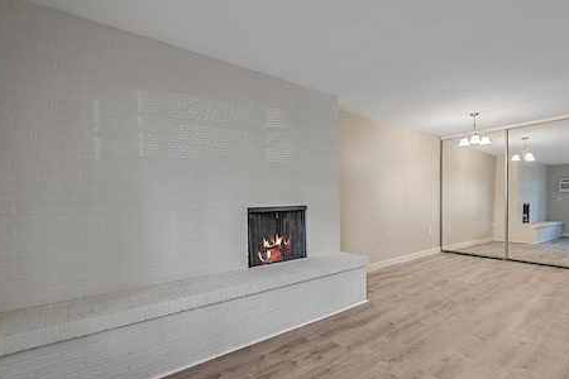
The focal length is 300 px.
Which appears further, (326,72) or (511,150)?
(511,150)

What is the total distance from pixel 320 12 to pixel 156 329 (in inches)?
98.5

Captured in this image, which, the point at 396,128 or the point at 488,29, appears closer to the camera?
the point at 488,29

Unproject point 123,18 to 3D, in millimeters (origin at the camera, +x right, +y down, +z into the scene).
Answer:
(-1130, -1234, 2461)

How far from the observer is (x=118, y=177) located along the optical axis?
2500 mm

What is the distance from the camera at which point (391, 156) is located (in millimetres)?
5008

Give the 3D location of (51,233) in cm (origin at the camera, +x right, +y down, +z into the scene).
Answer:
(-154, 31, 227)

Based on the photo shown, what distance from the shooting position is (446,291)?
11.2 feet

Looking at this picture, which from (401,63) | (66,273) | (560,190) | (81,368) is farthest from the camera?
(560,190)

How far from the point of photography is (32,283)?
7.21ft

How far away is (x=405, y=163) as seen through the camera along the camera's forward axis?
17.2ft

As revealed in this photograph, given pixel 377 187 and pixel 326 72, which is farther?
pixel 377 187

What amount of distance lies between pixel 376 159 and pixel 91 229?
3849mm

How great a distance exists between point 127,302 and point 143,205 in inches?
29.9

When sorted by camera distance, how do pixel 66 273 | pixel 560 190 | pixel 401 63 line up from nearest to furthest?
pixel 66 273 < pixel 401 63 < pixel 560 190

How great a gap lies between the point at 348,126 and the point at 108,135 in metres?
3.05

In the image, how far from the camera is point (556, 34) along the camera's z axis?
2.13 meters

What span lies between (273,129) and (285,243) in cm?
125

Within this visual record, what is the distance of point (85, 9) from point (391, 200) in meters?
4.37

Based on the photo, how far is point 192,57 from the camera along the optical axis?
289 cm

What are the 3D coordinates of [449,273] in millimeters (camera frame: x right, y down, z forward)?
(2599, 1319, 4204)

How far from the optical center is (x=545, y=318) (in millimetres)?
2447

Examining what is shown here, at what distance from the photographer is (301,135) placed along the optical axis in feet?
11.5
